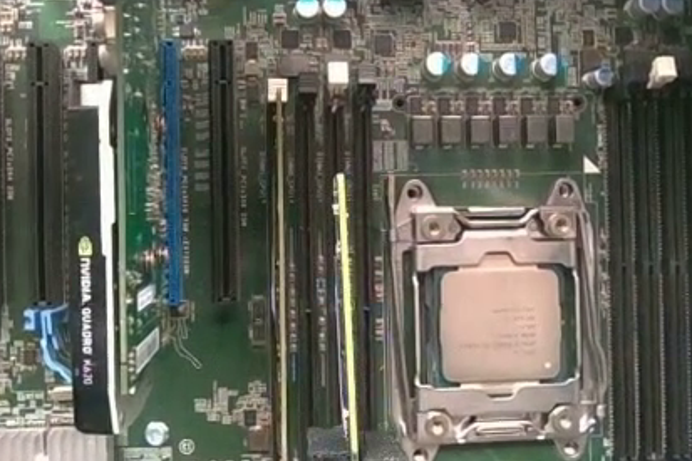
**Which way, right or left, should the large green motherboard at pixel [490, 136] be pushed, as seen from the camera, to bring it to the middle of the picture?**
left

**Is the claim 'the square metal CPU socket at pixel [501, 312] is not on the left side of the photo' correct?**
yes

